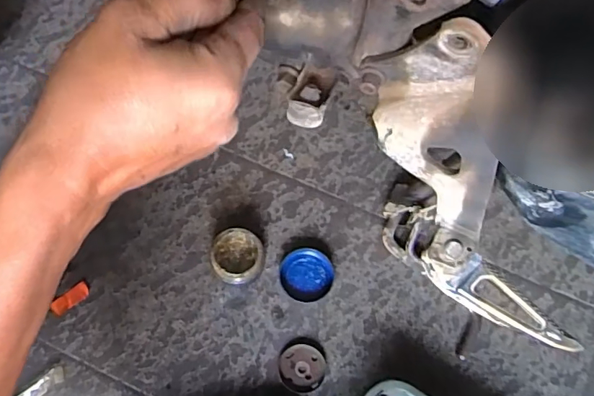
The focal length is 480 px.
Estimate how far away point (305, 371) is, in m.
0.53
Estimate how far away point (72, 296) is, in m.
0.56
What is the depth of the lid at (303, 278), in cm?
55.2
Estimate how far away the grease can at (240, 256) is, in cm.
54.4
